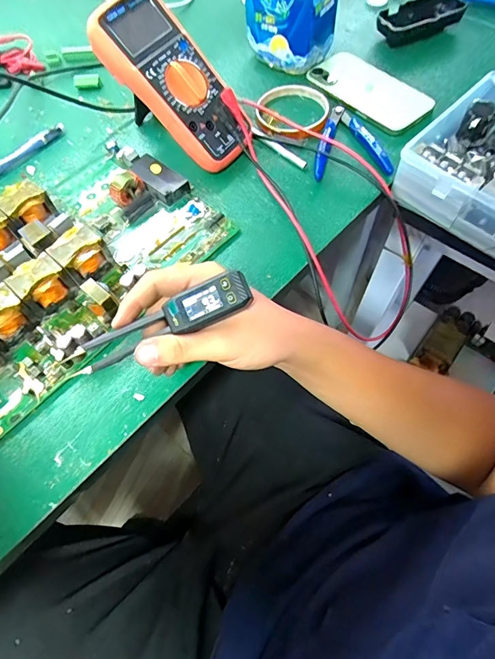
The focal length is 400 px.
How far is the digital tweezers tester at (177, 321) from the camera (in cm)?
27.2
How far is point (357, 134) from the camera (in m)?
0.418
